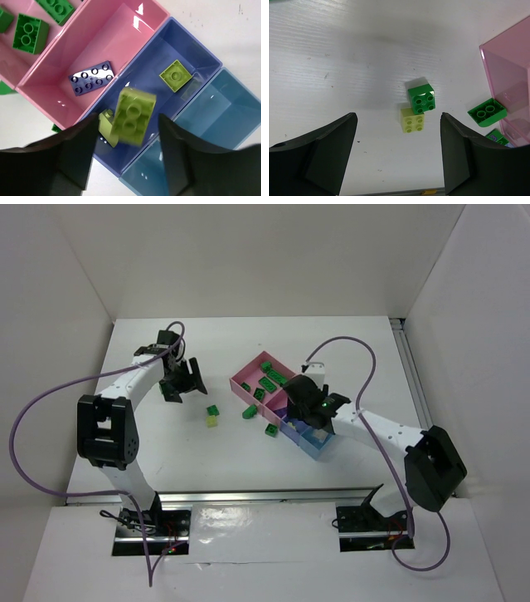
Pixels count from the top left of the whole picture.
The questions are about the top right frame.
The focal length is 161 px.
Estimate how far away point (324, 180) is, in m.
0.093
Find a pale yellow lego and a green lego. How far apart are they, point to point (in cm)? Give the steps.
Pale yellow lego: pixel (412, 119), depth: about 22.8 cm
Green lego: pixel (421, 98), depth: about 21.1 cm
Gap in the image plane: about 3.2 cm
Depth gap = 22.8 - 21.1 = 1.7 cm
Straight-line distance = sqrt(gap in the image plane^2 + depth gap^2) = sqrt(3.2^2 + 1.7^2) = 3.6 cm
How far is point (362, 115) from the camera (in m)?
0.230
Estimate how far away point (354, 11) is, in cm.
15.7
